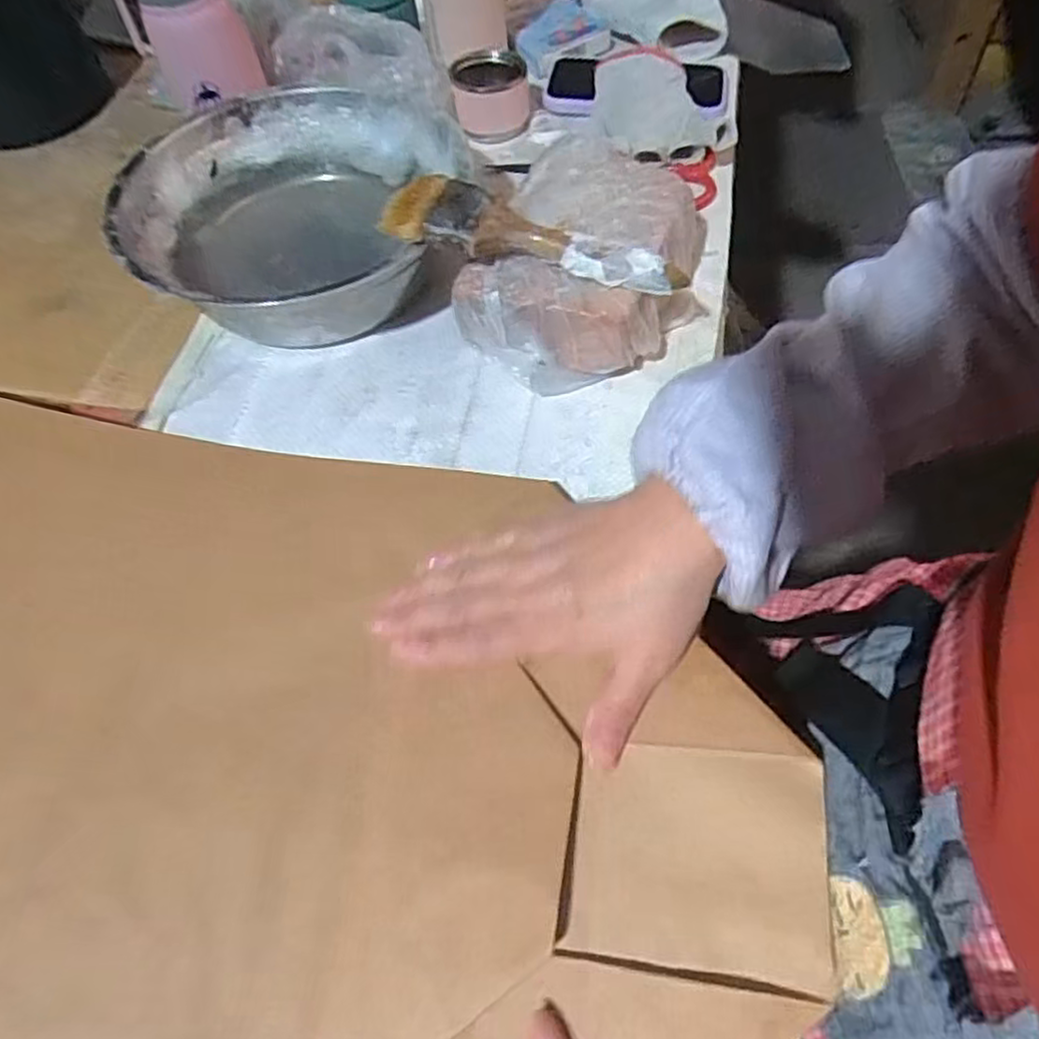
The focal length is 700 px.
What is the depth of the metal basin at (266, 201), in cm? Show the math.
Opposite edges: (116, 175), (471, 172)
Actual size ≈ 25.2 cm
Apparent size = √((471 - 116)² + (175 - 172)²) = 355 px
Depth = focal length · actual size / apparent size = 700 · 25.2 / 355 = 49.7 cm
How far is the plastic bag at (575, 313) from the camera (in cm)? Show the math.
Opposite edges: (670, 171), (521, 384)
Actual size ≈ 17.1 cm
Apparent size = √((670 - 521)² + (384 - 171)²) = 260 px
Depth = focal length · actual size / apparent size = 700 · 17.1 / 260 = 46.0 cm
